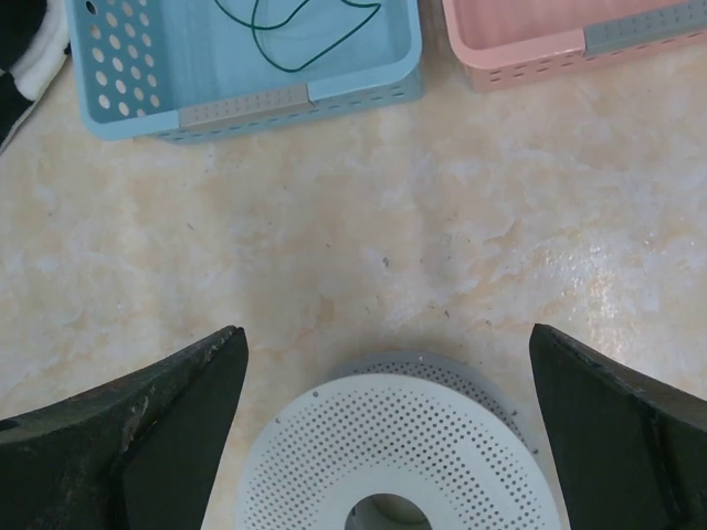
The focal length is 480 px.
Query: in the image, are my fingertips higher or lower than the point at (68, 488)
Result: In the image, the fingertips appear higher than the point at (68, 488).
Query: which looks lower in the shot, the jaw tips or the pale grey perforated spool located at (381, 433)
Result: The pale grey perforated spool located at (381, 433) is lower in the shot.
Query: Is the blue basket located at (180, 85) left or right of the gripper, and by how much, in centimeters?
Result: My estimate is 16.2 centimeters left.
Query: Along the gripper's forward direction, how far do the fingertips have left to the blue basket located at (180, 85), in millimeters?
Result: 259 millimeters.
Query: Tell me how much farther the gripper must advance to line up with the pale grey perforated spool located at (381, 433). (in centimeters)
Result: 2.6 centimeters ahead.
